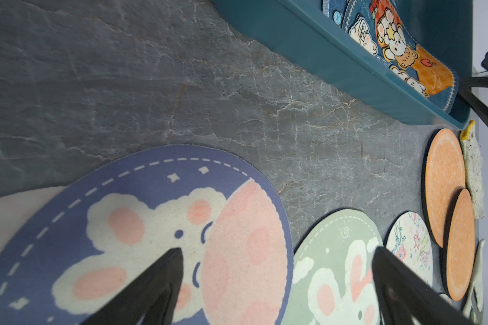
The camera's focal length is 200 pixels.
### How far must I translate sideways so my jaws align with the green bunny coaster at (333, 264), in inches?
Close to 2.6 inches right.

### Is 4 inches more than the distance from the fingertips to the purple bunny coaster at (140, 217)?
Yes

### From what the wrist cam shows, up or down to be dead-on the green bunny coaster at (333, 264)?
Down.

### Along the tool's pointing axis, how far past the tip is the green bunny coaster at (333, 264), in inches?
2.9 inches or so.

